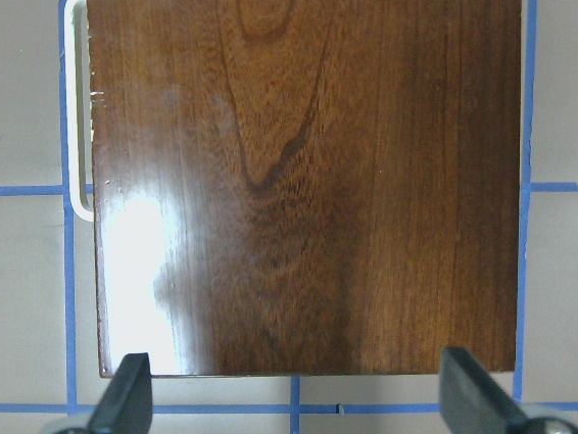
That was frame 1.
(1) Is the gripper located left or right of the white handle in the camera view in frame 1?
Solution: Right
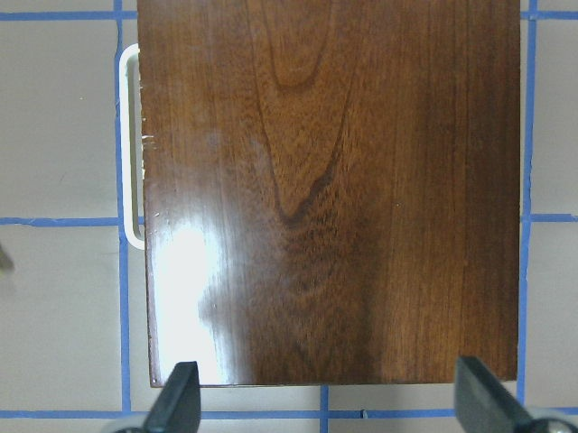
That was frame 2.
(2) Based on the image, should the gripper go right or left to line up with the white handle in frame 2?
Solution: Left
